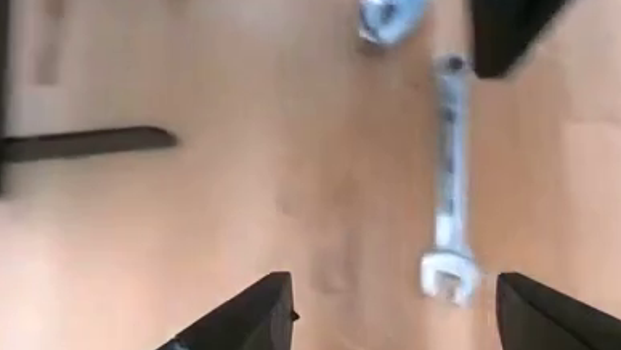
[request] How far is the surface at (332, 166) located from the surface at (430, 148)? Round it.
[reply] approx 0.04m
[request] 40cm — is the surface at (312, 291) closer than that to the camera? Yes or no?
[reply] yes
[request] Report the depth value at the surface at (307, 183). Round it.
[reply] 0.19m from the camera.
